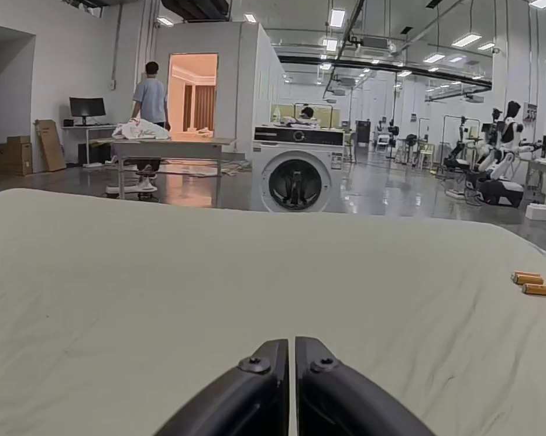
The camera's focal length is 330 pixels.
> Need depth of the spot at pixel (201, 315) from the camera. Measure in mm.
approximately 492 mm
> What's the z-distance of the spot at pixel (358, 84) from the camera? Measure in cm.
approximately 752 cm
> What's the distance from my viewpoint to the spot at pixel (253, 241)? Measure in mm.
approximately 813 mm
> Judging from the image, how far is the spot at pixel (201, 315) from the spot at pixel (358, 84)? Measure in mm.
approximately 8117 mm
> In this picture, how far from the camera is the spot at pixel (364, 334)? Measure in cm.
approximately 45 cm
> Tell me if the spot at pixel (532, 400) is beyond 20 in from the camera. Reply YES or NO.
NO
